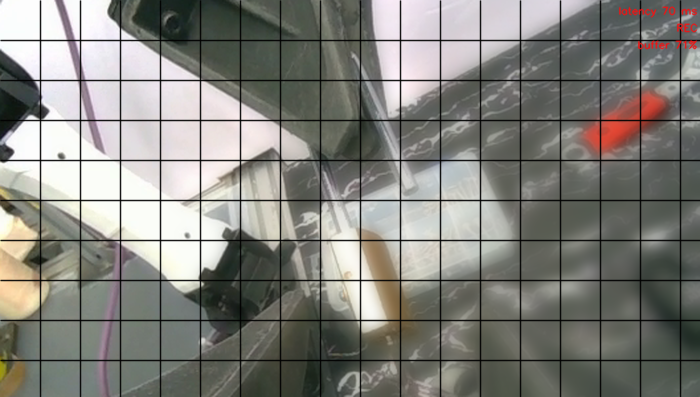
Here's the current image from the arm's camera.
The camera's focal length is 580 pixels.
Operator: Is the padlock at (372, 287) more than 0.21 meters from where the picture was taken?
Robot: no
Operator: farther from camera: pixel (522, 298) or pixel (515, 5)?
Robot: pixel (515, 5)
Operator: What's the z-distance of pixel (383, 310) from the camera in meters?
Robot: approx. 0.131 meters
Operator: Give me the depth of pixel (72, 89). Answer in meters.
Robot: approx. 0.761 meters
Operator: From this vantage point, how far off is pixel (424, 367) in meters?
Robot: approx. 0.548 meters
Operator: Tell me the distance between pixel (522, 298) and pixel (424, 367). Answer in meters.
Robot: approx. 0.117 meters
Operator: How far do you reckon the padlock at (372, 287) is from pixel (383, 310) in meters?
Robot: approx. 0.006 meters
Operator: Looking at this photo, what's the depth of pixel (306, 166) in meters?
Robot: approx. 0.837 meters
